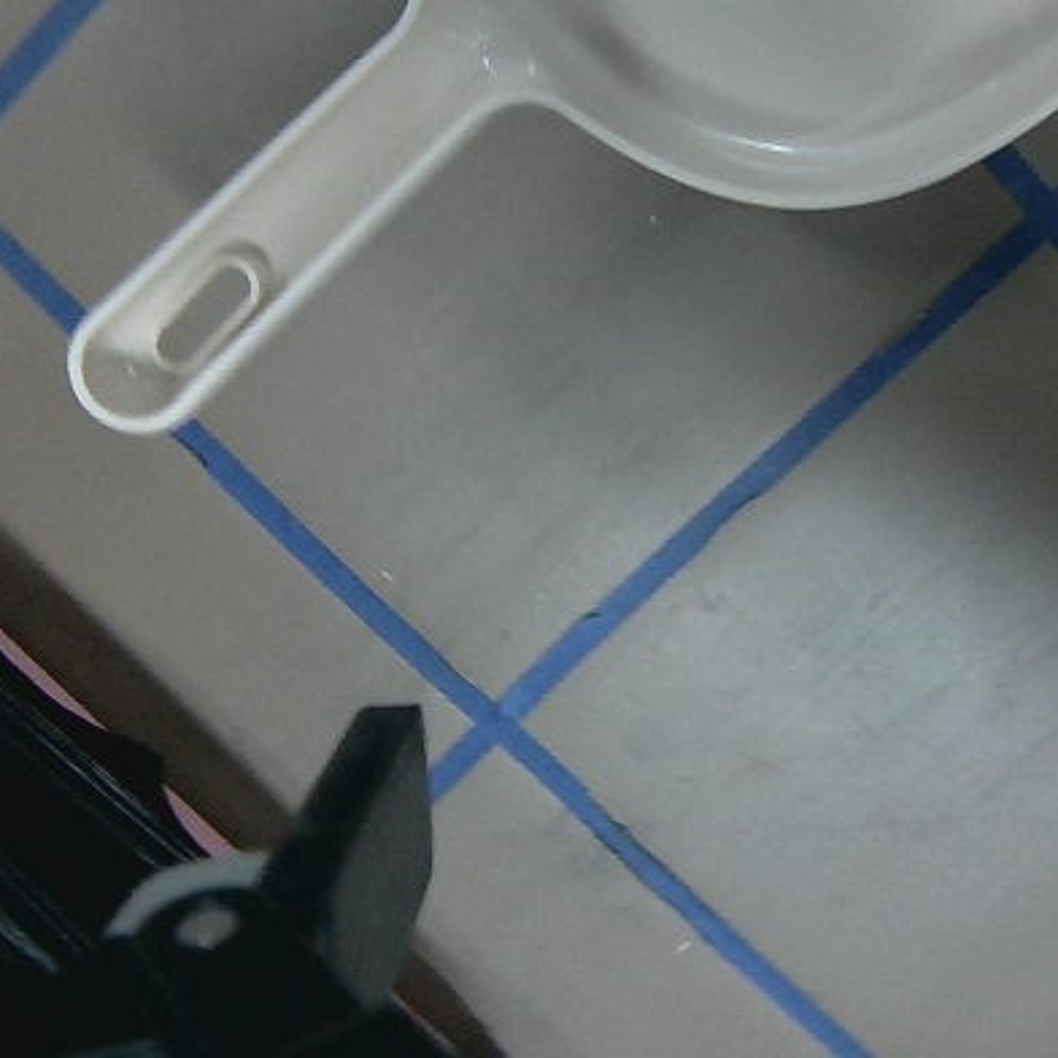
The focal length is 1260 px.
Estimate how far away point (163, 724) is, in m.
0.414
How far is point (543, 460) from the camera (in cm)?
39.2
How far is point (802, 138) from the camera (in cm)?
36.7
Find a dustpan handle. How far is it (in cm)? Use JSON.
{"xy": [174, 330], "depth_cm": 30.9}
